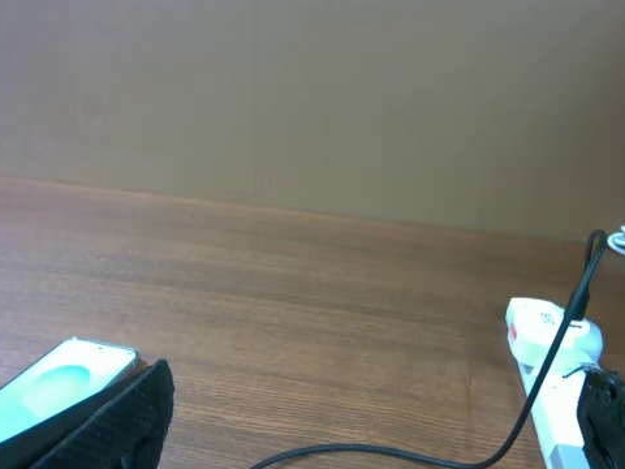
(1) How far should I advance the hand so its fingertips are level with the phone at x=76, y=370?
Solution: 17.0 cm
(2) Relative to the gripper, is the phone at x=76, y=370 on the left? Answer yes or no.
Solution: Yes
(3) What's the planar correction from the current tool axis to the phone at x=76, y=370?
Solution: 22.8 cm to the left, 15.4 cm down
